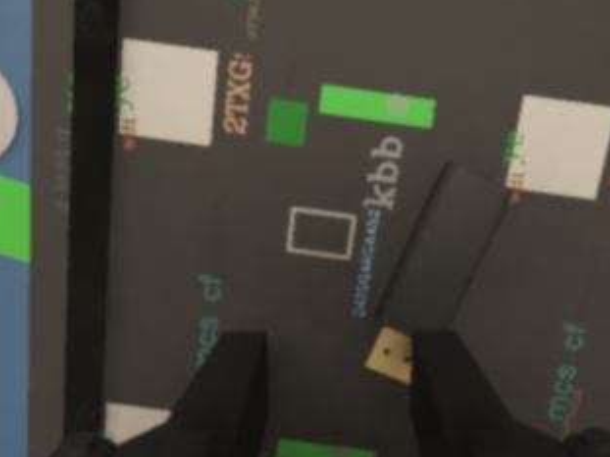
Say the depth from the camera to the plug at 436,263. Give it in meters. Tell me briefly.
The plug at 436,263 is at a depth of 0.133 m.
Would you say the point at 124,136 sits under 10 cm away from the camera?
No
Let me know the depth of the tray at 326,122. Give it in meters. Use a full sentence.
Looking through the camera, the tray at 326,122 is about 0.137 m away.
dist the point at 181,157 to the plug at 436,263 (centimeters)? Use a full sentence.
The vector from the point at 181,157 to the plug at 436,263 has a length of 6.4 cm.
